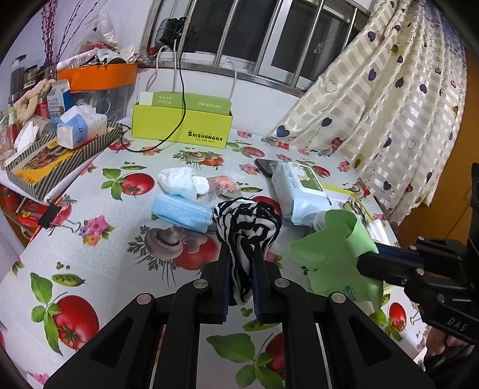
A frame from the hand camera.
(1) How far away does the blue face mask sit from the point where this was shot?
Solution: Approx. 245 millimeters.
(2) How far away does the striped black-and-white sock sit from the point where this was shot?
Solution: Approx. 119 millimeters.
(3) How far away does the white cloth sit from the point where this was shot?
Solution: Approx. 258 millimeters.
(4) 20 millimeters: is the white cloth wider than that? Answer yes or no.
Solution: Yes.
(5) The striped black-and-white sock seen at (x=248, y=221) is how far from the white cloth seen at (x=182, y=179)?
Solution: Approx. 170 millimeters.
